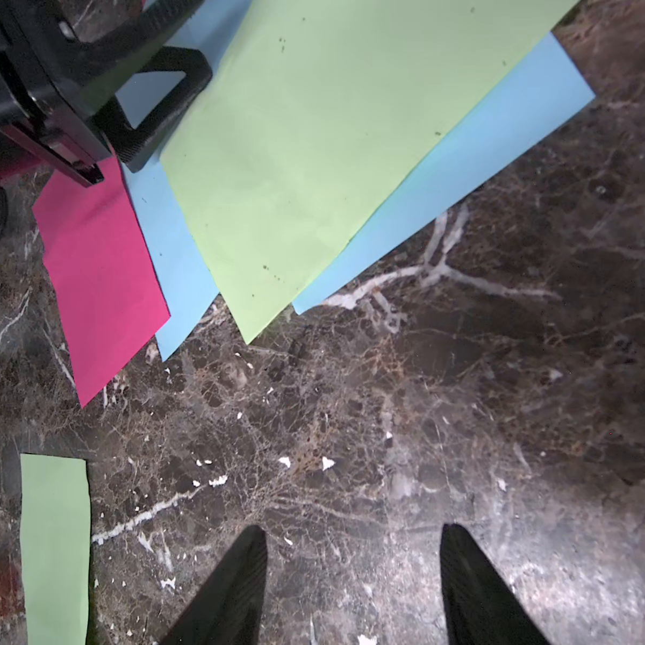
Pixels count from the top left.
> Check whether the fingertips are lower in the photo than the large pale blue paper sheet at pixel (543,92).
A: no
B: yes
B
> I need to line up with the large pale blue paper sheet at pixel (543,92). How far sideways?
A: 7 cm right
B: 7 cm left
A
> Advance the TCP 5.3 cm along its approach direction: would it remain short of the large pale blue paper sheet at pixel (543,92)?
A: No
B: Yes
B
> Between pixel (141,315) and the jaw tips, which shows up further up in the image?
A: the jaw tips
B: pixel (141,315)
B
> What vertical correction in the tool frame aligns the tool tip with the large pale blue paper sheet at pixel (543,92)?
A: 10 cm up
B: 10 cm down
A
